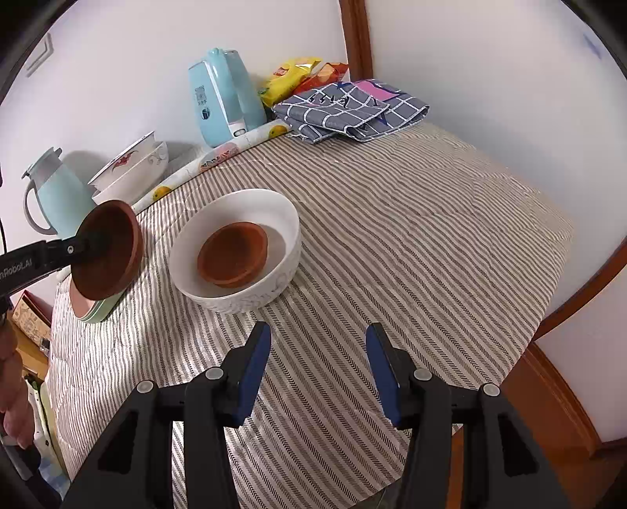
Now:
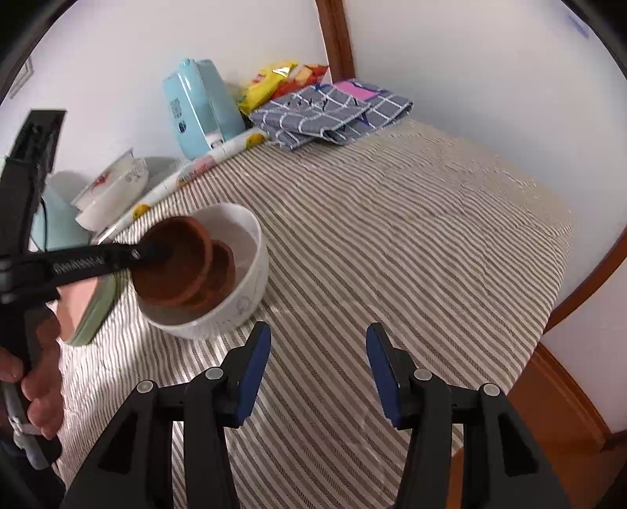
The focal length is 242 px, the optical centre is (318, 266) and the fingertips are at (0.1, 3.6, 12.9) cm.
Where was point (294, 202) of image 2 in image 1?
[318, 193]
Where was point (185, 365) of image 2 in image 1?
[212, 340]
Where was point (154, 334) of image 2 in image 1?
[178, 311]
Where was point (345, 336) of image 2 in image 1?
[369, 317]
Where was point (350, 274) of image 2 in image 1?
[373, 261]
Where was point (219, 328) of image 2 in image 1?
[248, 304]
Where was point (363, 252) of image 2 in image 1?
[384, 242]
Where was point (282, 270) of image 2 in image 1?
[310, 254]
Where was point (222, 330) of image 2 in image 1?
[251, 307]
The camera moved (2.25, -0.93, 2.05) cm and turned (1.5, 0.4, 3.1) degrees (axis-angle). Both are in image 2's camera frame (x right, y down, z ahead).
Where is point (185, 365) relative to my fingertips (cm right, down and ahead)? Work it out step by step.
Match in image 1: (212, 340)
Lens distortion: too large to triangulate
Estimated depth ≈ 17.9 cm
Right of the camera ≈ -11.9 cm
Down from the camera ≈ 8.8 cm
From the fingertips = (right, down, depth) − fingertips = (-11.9, 8.8, 17.9) − (0.1, 3.6, 12.9) = (-12.0, 5.2, 5.0) cm
If I closed now, would that point be between the fingertips? no
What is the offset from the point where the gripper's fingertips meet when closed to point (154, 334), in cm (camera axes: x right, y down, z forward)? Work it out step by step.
Match in image 1: (178, 311)
Lens distortion: too large to triangulate
Estimated depth ≈ 20.1 cm
Right of the camera ≈ -17.0 cm
Down from the camera ≈ 7.1 cm
From the fingertips = (right, down, depth) − fingertips = (-17.0, 7.1, 20.1) − (0.1, 3.6, 12.9) = (-17.1, 3.5, 7.2) cm
If I closed now, would that point be between the fingertips? no
